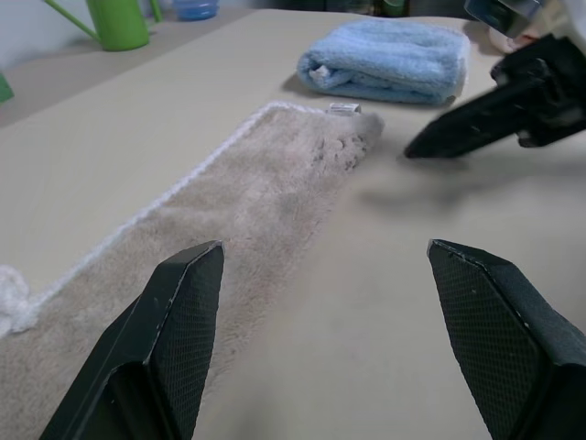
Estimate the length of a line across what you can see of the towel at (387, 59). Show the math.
Actual size ≈ 14.8 cm
Edges: (306, 50), (466, 68)
Apparent size = √((466 − 306)² + (68 − 50)²) = 161 px
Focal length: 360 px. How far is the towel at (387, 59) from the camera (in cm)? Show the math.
Depth = focal length × actual size ÷ apparent size = 360 × 14.8 ÷ 161 = 33.1 cm
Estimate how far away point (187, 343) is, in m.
0.07
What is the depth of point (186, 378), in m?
0.07
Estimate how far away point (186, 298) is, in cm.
7.4
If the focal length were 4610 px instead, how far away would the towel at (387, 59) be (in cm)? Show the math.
Depth = focal length × actual size ÷ apparent size = 4610 × 14.8 ÷ 161 = 423.8 cm
